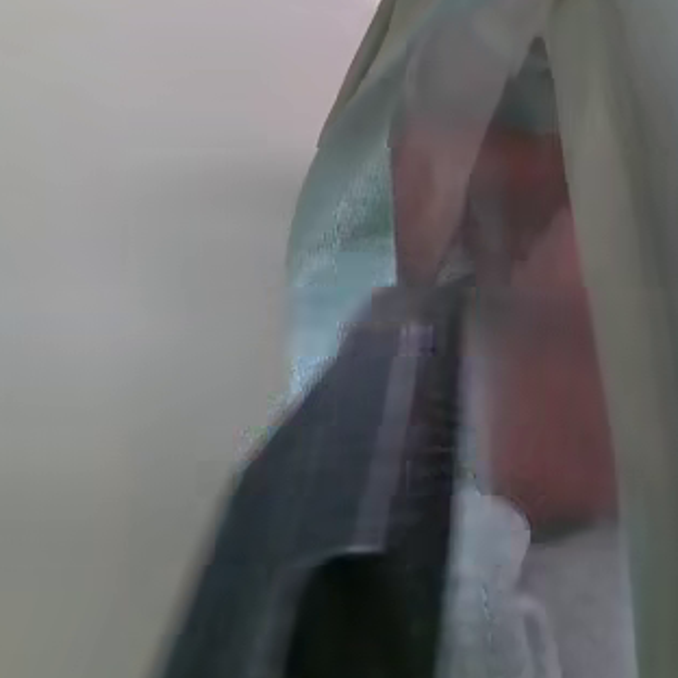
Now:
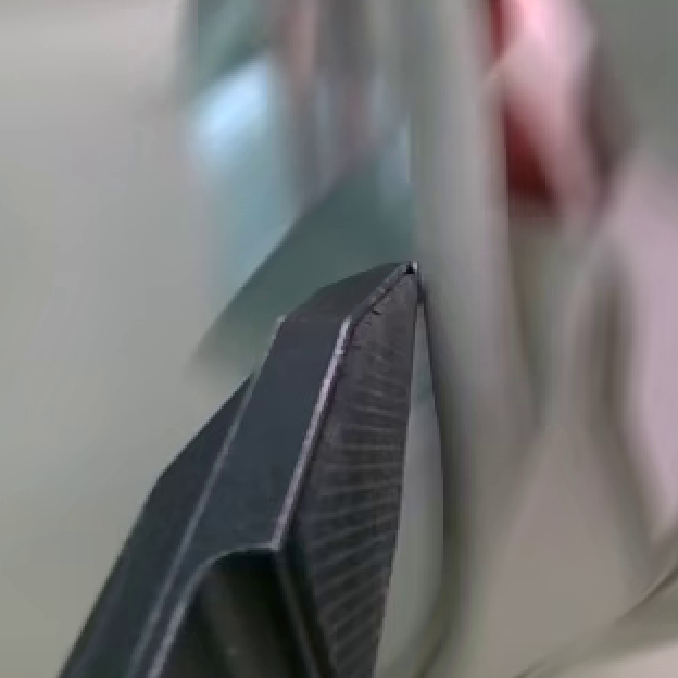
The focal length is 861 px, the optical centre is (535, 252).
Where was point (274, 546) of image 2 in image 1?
on the gripper
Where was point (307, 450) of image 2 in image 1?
on the gripper
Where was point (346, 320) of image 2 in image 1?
on the gripper
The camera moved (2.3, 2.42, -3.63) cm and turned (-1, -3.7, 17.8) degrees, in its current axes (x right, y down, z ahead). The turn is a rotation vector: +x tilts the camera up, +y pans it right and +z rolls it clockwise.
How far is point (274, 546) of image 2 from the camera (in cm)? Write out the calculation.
Match in image 1: it moves with the camera, so can't triangulate
Depth by eye ≈ 5.7 cm
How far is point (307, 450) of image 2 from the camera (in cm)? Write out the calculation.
Match in image 1: it moves with the camera, so can't triangulate
Depth by eye ≈ 6.3 cm
